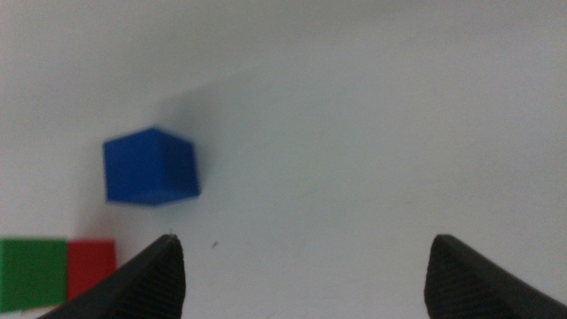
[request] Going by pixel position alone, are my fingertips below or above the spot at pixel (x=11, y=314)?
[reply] Above.
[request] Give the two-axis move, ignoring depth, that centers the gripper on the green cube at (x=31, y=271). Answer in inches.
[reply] Left by 6.7 inches, down by 3.4 inches.
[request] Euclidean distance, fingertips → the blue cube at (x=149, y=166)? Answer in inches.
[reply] 8.2 inches.
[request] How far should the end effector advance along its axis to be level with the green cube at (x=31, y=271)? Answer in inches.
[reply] 4.6 inches.
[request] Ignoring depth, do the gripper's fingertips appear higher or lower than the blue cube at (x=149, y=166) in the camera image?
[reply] Lower.
